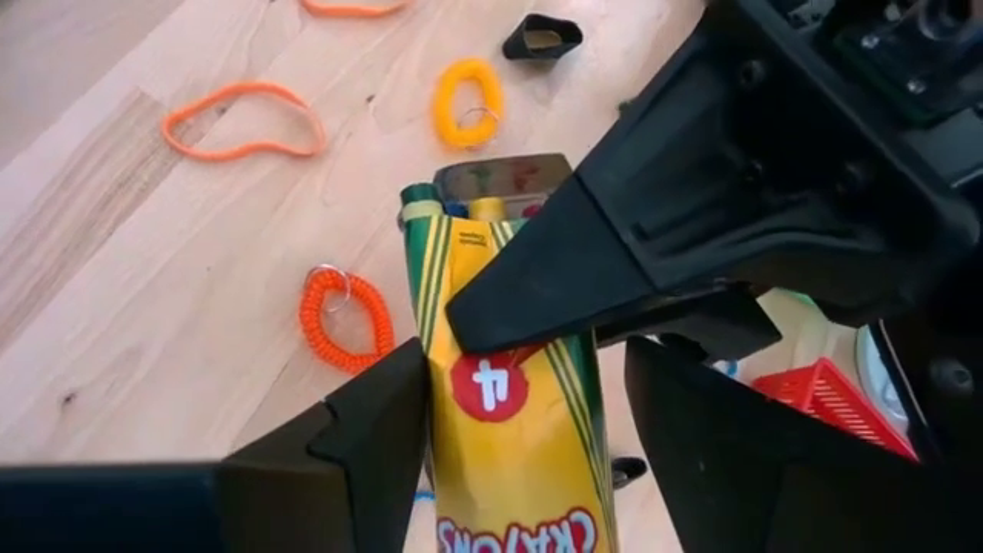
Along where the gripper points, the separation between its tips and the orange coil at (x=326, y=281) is 0.136m.
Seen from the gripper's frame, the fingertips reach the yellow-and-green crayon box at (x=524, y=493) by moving 0.004m left, 0.015m down and 0.023m back.
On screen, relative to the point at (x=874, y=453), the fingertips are higher.
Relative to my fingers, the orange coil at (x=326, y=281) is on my left.
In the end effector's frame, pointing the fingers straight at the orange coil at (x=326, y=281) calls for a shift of 0.092m left and 0.035m down.
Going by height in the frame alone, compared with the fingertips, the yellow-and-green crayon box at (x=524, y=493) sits lower.
